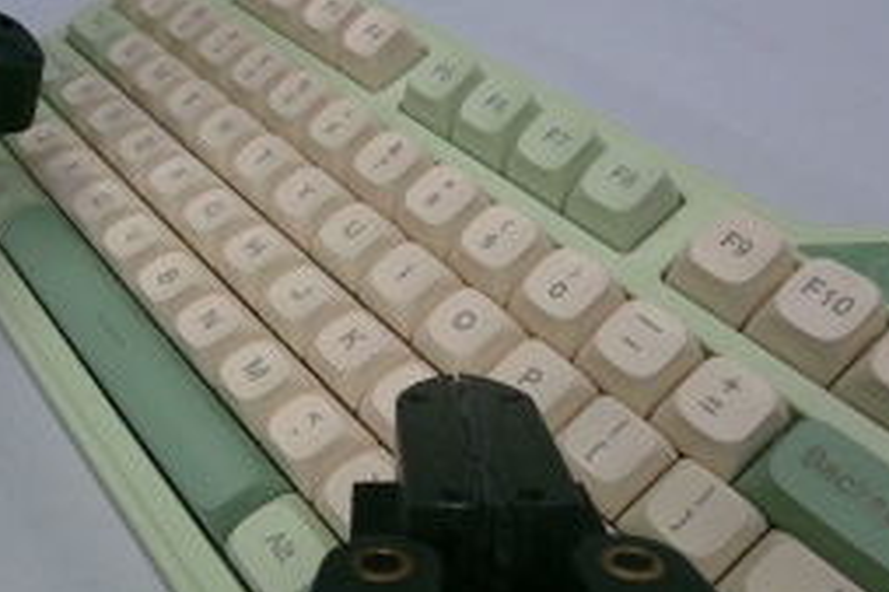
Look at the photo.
Is the keyboard or the green space bar the nearer one? Answer in JSON.
=> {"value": "green space bar"}
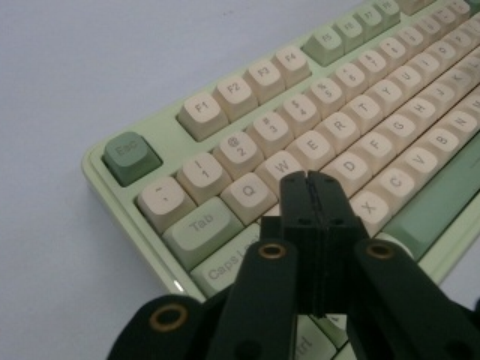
Is the green space bar or the keyboard the nearer one? Answer in JSON.
=> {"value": "green space bar"}
